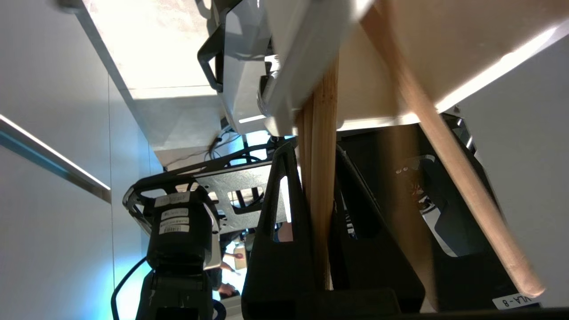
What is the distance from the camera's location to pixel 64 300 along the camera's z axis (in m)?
0.409

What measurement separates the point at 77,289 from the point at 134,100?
0.803 meters

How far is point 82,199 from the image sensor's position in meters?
0.512

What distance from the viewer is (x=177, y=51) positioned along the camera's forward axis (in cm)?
87.7

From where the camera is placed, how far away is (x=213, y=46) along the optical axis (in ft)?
1.874

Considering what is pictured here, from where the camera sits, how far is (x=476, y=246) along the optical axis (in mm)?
315

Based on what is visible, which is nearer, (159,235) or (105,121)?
(159,235)

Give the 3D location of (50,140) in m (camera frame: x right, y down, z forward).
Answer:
(-0.352, -0.037, 0.437)

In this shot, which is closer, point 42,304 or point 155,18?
point 42,304

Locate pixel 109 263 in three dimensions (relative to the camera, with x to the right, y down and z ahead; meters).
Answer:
(-0.358, 0.205, 0.593)

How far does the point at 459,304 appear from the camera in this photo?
26.0 centimetres

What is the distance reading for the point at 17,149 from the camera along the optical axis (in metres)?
0.355

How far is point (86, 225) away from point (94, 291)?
118mm

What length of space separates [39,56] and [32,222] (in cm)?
25.6

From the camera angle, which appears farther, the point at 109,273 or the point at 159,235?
the point at 109,273

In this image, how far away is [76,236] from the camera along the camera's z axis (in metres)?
0.471

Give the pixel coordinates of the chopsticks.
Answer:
(317, 178)

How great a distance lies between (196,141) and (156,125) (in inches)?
10.18
